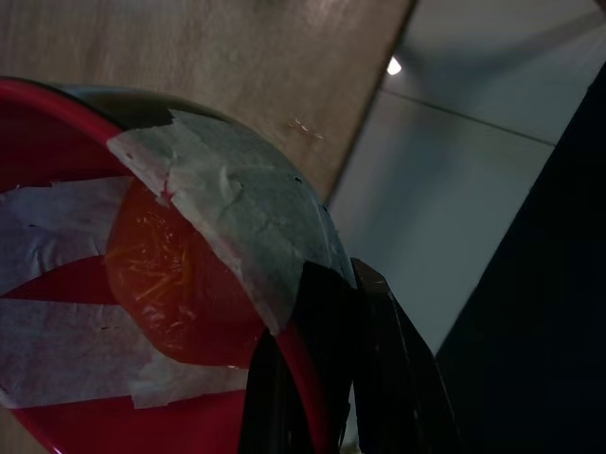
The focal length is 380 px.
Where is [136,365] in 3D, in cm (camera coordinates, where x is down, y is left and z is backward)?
(5.1, 6.2, -14.0)

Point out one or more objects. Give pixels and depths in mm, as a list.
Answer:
- red bowl (86, 379): 135 mm

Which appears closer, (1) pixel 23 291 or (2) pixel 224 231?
(2) pixel 224 231

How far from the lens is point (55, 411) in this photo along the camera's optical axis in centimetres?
12.7

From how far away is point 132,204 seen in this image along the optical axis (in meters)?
0.122

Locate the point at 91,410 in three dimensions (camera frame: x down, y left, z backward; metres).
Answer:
(0.064, 0.075, -0.132)

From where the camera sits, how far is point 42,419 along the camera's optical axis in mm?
124

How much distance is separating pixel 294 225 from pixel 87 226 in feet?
0.314

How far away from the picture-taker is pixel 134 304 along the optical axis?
0.397ft

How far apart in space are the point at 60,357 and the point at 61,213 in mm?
51

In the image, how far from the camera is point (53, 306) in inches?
5.16

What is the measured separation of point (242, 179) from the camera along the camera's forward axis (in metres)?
0.065

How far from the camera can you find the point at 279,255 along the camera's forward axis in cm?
6.2

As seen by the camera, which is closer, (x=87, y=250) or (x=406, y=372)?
(x=406, y=372)

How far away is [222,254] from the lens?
60mm

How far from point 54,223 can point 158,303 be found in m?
0.044

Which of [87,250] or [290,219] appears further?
[87,250]
